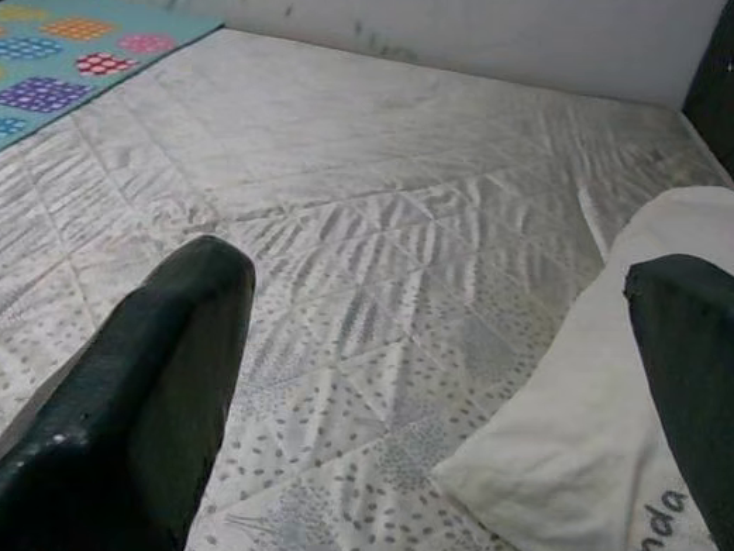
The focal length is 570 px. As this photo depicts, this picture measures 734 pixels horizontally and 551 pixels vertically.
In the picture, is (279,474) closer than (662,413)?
No

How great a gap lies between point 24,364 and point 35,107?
2.051 feet

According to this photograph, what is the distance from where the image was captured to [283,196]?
34.81 inches

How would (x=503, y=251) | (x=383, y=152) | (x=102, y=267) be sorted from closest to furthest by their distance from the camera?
(x=102, y=267), (x=503, y=251), (x=383, y=152)

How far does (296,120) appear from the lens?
3.625 ft

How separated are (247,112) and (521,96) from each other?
670mm

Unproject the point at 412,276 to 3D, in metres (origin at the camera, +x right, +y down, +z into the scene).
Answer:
(0.061, 0.002, 0.764)

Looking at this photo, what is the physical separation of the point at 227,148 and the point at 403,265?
0.409 meters

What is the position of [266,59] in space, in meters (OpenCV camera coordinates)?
(-0.237, -0.513, 1.348)

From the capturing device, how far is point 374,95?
49.55 inches

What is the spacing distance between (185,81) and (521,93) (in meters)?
0.784

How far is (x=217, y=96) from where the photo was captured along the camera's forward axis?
1149 mm

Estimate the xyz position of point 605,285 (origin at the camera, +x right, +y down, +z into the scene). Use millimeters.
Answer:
(269, 11, 632)

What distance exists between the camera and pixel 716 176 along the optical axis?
1.125 meters

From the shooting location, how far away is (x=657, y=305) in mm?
91

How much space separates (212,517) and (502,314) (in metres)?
0.413

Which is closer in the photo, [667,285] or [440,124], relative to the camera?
[667,285]

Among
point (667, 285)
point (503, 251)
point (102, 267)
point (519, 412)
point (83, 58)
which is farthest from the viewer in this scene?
point (83, 58)

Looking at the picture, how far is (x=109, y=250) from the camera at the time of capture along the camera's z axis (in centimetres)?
74.1

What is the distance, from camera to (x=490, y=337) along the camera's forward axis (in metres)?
0.691

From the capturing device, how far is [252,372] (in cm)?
60.8

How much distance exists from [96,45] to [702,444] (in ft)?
4.780

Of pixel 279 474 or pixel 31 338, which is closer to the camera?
pixel 279 474
